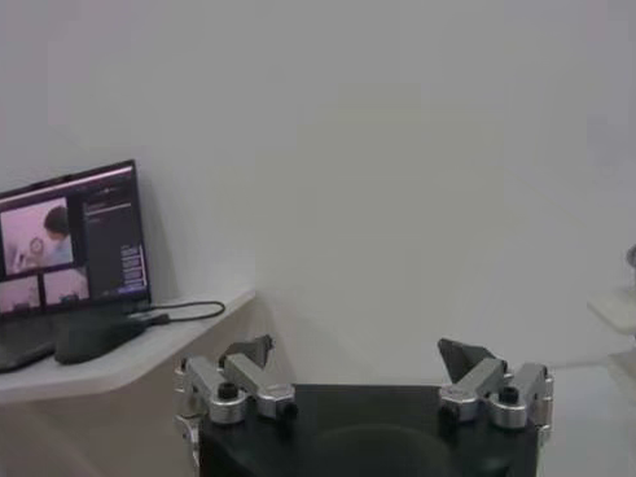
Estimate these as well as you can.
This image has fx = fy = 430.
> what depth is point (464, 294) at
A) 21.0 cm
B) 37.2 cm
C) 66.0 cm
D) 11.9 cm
C
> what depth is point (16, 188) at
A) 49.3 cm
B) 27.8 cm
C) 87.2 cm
C
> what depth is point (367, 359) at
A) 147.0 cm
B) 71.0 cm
B
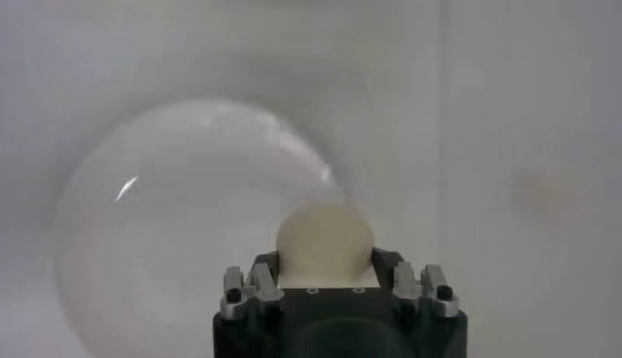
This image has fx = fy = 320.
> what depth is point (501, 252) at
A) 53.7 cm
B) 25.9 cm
A
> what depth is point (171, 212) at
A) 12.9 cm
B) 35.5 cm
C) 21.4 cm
B
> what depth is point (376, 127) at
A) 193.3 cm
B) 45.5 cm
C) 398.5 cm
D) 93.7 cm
B
